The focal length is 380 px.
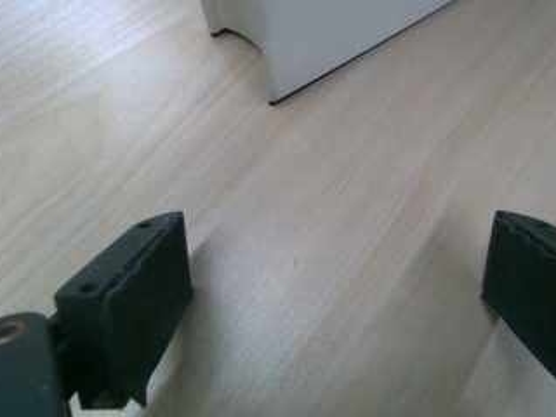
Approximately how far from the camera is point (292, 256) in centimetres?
10.8

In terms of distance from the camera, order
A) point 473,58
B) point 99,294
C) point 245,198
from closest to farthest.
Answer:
point 99,294 < point 245,198 < point 473,58

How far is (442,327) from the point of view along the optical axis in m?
0.097

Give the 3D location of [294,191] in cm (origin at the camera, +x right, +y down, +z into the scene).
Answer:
(0.5, -0.5, 11.7)

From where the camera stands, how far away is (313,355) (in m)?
0.096

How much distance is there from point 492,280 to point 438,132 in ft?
0.181

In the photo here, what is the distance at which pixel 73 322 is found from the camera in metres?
0.062

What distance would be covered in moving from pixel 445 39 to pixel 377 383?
5.03 inches

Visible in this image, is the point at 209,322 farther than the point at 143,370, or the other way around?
the point at 209,322

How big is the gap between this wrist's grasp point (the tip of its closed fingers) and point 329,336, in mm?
30

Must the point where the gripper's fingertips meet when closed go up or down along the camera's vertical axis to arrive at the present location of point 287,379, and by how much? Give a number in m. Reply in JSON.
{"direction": "down", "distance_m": 0.035}

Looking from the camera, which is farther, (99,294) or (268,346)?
(268,346)

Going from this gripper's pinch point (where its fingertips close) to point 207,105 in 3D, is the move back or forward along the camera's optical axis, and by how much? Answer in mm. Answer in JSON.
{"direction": "forward", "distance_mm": 21}

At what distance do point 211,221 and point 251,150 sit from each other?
28mm

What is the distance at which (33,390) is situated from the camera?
0.165ft

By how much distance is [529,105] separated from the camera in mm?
127

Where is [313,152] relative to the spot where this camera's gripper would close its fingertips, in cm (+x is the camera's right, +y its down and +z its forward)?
(-0.5, -2.6, 1.0)

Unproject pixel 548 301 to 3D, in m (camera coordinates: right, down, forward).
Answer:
(0.048, 0.016, 0.063)

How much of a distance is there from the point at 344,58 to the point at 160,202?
0.273 feet

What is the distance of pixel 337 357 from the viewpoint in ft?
0.313

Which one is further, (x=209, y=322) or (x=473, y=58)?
(x=473, y=58)

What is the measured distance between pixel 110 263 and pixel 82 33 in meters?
0.122

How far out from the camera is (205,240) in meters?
0.111

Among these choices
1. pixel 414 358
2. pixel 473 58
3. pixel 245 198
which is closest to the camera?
pixel 414 358

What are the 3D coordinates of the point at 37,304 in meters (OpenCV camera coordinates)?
(-0.065, 0.026, 0.106)

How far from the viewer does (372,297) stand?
0.333 feet

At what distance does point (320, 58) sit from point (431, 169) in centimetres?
5.4
